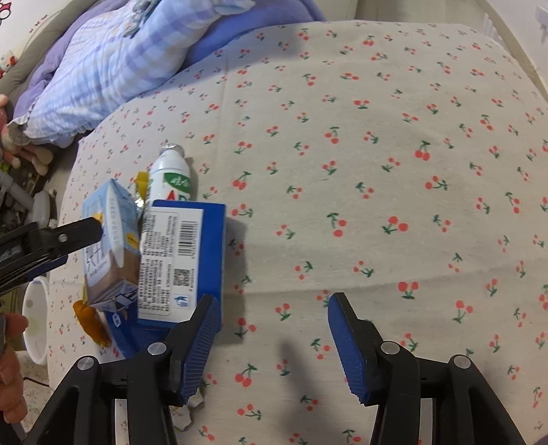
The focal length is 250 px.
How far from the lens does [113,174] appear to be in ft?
0.967

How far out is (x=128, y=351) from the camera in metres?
0.175

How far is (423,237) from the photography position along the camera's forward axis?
0.511 ft

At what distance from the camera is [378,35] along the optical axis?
0.215m

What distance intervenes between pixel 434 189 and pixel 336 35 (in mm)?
211

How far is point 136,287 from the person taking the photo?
0.527 ft

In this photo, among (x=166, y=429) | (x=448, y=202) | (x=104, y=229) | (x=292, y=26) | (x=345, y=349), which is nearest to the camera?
(x=166, y=429)

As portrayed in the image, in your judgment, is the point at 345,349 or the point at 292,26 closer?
the point at 345,349

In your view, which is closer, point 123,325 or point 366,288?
point 366,288

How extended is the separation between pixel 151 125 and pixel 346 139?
25.6 cm

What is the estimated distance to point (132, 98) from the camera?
36.1 cm

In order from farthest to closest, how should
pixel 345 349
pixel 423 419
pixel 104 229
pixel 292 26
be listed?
pixel 292 26 > pixel 104 229 > pixel 423 419 > pixel 345 349

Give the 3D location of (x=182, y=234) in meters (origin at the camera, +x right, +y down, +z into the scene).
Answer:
(-0.063, 0.002, 0.164)

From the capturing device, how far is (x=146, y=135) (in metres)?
0.292

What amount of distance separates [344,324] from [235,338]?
0.119 m

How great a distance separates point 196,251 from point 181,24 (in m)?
0.273

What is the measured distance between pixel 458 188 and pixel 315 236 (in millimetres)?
118

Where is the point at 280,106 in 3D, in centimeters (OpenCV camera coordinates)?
(0.4, -12.2, 22.9)

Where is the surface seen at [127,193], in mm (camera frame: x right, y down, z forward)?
(-144, -36, 217)

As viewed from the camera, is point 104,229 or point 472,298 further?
point 104,229

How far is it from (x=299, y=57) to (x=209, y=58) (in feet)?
0.449

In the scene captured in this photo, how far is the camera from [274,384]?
0.512 feet

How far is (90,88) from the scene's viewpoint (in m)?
0.416
